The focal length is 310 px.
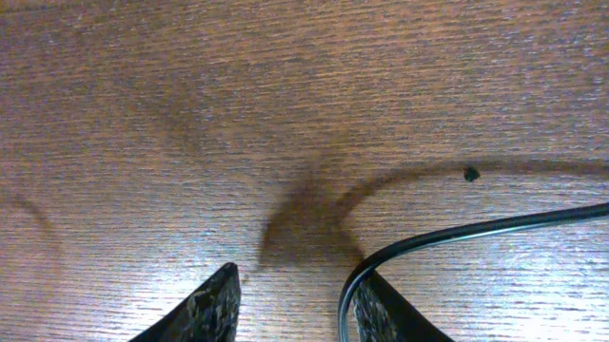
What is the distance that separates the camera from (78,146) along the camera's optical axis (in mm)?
112

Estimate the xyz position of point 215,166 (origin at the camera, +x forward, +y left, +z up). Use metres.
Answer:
(0.102, 0.030, 0.002)

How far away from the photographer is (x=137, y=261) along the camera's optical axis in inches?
4.56

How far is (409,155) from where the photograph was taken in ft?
0.29

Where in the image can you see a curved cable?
(457,233)

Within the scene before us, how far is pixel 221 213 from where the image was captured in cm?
10.5

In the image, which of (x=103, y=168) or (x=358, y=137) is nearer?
(x=358, y=137)

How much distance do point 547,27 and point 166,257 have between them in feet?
0.44

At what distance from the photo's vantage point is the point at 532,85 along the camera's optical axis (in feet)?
0.26

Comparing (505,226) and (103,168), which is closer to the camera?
(505,226)

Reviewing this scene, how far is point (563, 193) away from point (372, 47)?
0.07m

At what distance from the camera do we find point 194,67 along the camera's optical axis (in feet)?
0.32

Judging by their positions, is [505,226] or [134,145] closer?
[505,226]

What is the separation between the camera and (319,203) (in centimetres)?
9.7

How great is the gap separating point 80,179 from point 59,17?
57 mm

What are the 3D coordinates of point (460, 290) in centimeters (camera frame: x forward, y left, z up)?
(9.3, -4.7, -3.6)

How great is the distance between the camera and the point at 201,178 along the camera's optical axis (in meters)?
0.10

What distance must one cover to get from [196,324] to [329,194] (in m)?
0.05
